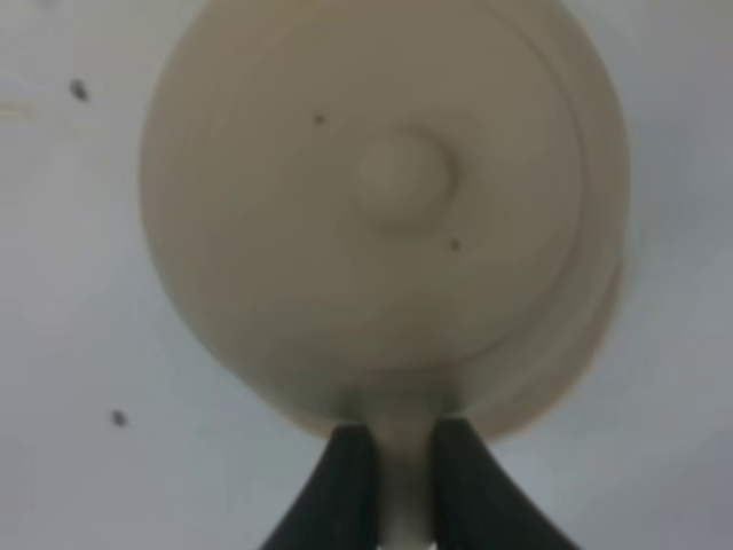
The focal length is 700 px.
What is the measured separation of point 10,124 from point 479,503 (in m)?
0.165

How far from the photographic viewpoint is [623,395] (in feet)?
0.725

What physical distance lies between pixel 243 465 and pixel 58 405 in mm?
54

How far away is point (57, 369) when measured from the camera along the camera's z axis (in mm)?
196

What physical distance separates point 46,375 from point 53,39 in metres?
0.092

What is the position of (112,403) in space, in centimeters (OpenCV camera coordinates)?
(-7.2, 3.6, 19.8)

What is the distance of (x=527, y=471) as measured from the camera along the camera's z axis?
22.1 cm

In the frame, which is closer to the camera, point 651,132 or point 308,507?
point 308,507

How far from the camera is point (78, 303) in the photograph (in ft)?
0.636

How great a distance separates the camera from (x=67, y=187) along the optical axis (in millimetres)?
191

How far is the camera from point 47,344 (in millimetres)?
195

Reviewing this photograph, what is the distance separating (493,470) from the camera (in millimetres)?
95

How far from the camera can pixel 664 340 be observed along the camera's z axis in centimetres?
22.0

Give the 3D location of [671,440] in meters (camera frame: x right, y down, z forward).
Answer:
(0.096, 0.052, 0.225)

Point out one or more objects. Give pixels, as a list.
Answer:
- teapot (378, 206)
- saucer (590, 345)

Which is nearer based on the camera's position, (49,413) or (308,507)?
(308,507)
